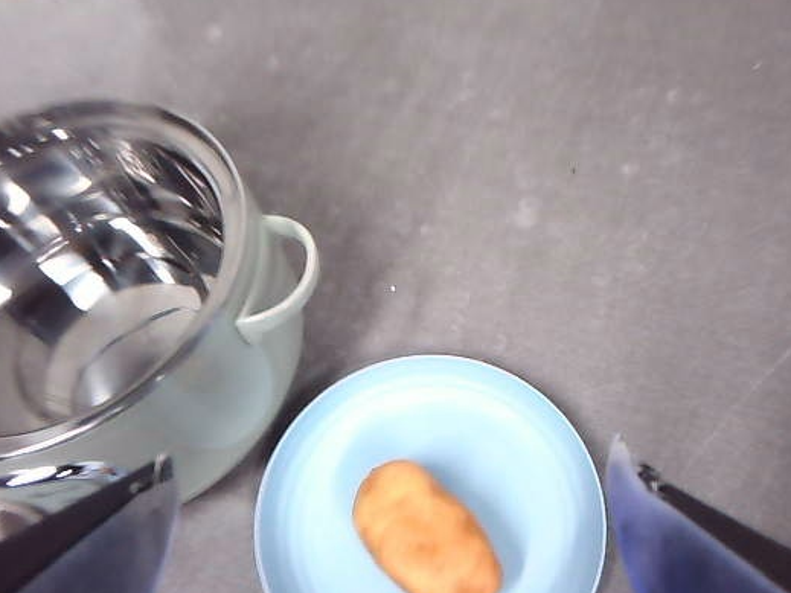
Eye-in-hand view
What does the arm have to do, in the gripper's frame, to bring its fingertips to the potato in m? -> 0.017 m right / 0.149 m down / 0.178 m forward.
